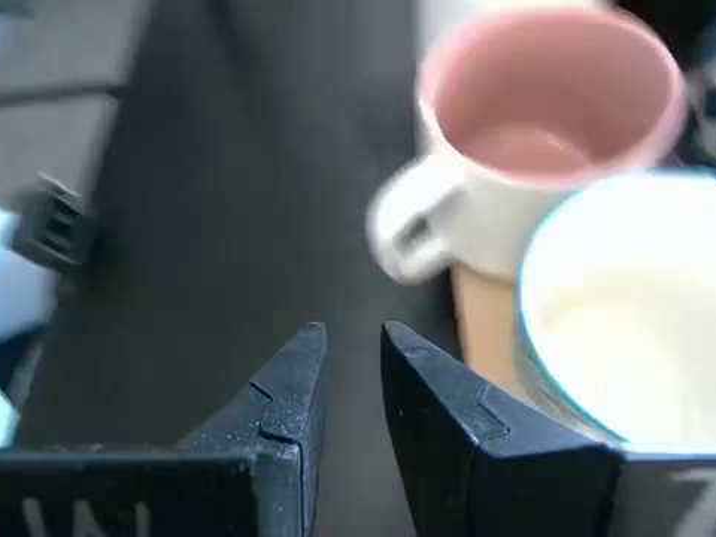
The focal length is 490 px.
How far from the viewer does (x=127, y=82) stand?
43.3 cm

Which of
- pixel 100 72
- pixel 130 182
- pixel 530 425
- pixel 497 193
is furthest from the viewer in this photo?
pixel 100 72

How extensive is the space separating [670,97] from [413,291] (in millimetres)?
161

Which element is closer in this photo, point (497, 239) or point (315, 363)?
point (315, 363)

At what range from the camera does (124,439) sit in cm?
29.6

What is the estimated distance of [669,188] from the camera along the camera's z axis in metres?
0.167

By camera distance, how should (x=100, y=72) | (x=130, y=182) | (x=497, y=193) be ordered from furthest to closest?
(x=100, y=72), (x=130, y=182), (x=497, y=193)

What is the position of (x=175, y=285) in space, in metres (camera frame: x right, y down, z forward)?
(-0.130, 0.012, 0.337)

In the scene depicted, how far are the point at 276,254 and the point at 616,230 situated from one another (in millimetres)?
218

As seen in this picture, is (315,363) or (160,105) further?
(160,105)

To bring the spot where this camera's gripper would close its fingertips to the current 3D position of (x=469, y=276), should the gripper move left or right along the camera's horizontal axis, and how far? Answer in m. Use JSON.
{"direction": "right", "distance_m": 0.055}

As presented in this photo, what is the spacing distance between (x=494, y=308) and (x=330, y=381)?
108 millimetres

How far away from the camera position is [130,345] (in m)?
0.322

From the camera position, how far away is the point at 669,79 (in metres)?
0.226

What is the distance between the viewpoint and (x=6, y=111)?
57.68 inches

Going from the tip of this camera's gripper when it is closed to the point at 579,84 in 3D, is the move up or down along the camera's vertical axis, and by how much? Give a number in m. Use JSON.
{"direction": "up", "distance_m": 0.116}

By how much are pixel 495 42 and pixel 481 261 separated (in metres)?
0.115

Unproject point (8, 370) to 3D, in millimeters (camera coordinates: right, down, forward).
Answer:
(-474, 139, 617)

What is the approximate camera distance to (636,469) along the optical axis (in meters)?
0.037

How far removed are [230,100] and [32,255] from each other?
0.198 metres

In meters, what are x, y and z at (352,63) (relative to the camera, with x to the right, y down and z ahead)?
(-0.005, -0.169, 0.400)

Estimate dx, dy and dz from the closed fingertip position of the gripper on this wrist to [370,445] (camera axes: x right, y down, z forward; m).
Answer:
(0.005, 0.081, 0.167)

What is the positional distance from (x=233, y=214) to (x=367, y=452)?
0.192 metres

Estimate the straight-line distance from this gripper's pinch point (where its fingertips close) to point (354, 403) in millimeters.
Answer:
187

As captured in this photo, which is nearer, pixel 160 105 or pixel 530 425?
pixel 530 425

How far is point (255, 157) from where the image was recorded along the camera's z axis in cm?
37.4

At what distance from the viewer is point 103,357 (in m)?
0.321
